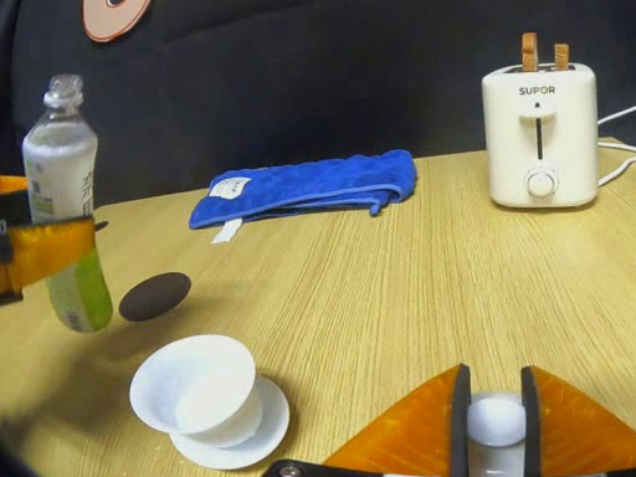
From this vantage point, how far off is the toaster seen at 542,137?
33.4cm
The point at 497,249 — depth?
32.9cm
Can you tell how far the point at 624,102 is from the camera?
46.6cm
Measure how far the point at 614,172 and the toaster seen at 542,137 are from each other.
16.4cm
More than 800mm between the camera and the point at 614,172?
No
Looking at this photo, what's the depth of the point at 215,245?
49.8cm
